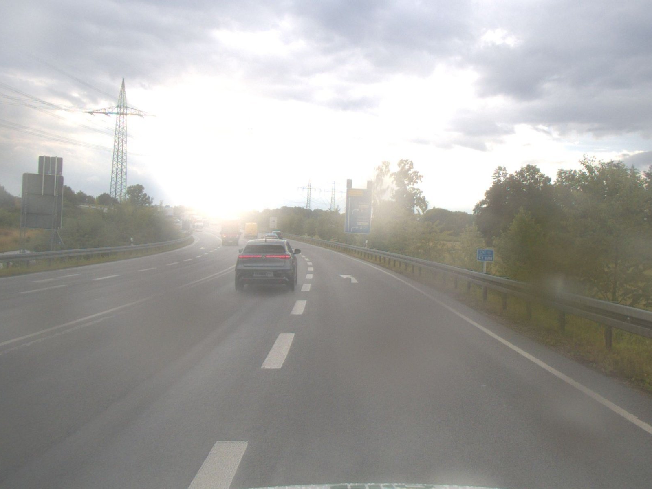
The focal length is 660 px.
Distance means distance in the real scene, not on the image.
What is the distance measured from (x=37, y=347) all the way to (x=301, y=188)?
61.1m

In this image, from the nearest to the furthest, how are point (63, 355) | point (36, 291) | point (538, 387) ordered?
point (538, 387), point (63, 355), point (36, 291)

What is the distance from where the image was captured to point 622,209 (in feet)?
80.6

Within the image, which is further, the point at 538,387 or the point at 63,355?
the point at 63,355

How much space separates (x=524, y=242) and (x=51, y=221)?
2536 centimetres

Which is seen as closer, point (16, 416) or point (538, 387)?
point (16, 416)

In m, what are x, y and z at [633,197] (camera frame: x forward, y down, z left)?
(24.22, -1.67, -11.49)

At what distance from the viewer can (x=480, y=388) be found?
22.6ft

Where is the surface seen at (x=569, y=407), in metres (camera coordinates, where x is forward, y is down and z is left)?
(6.13, 1.46, -2.29)

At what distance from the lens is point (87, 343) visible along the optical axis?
33.9ft

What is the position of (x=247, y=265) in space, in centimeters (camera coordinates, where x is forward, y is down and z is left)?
(1853, 57, 219)

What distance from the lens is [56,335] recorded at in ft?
35.5

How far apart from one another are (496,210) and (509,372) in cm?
1243

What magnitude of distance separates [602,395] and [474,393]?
4.23 ft

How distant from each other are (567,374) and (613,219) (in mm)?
18583

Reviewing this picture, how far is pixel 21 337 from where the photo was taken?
1055 centimetres

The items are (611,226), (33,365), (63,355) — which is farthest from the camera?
(611,226)

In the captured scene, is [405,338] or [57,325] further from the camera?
[57,325]

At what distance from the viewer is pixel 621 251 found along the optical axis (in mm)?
25430

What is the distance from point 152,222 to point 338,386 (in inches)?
3018

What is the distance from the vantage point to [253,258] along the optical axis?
60.7 ft

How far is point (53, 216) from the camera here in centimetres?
3600

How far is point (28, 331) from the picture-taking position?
11.4 m
